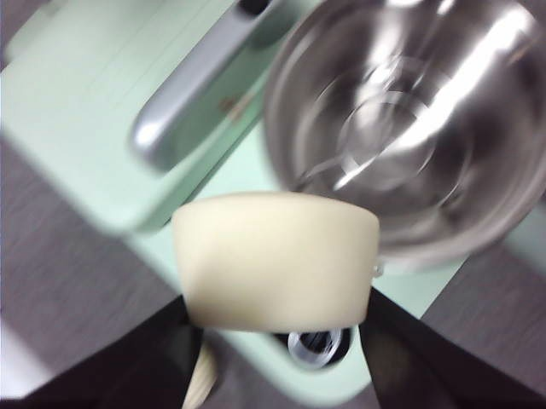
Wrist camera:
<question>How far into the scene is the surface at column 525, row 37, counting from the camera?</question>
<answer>19.7 cm</answer>
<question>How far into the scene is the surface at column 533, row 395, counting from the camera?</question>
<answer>6.6 cm</answer>
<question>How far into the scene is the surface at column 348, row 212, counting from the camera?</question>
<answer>9.5 cm</answer>
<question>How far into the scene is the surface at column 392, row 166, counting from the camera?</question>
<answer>25.0 cm</answer>
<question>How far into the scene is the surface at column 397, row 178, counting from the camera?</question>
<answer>24.7 cm</answer>
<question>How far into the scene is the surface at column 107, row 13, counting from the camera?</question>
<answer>28.5 cm</answer>
